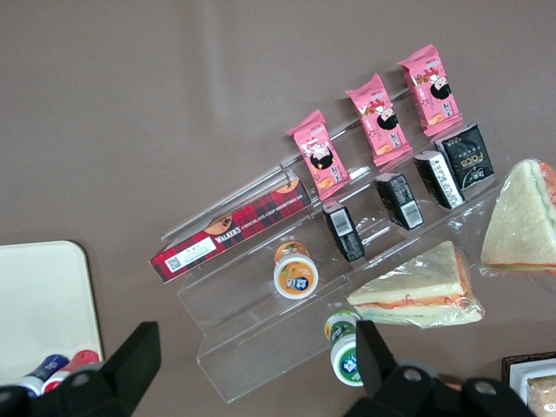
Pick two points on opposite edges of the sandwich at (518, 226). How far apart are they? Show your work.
Actual size ≈ 12.8 cm
Opposite edges: (518, 163), (518, 269)
Size in the image = 269 − 163 = 106 px
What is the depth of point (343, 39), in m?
0.534
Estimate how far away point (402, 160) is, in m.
0.495
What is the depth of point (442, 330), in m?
0.608
